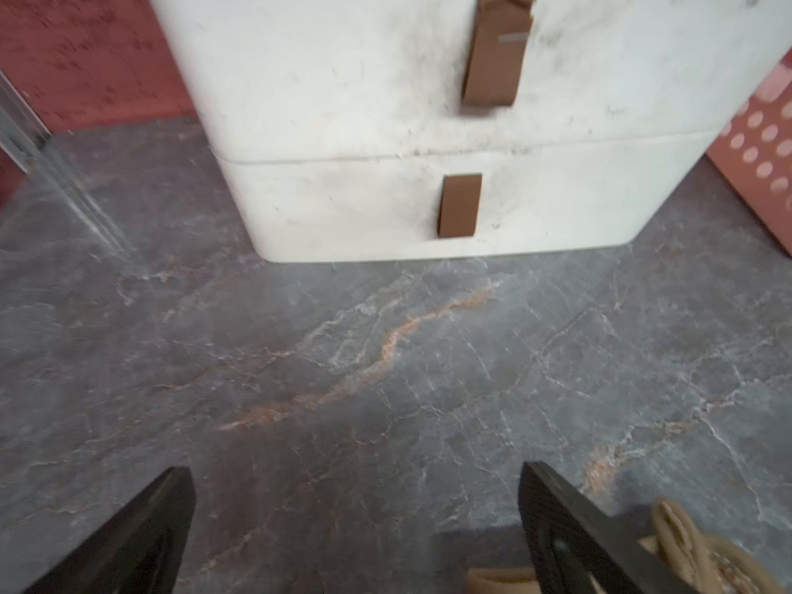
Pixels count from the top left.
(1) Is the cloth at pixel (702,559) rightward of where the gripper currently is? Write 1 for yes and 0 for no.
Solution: 1
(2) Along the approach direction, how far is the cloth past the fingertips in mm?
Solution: 7 mm
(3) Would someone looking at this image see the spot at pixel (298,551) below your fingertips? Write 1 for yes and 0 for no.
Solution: 1
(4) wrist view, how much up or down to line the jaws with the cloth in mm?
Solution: down by 53 mm
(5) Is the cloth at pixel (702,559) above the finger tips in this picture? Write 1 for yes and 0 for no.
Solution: 0
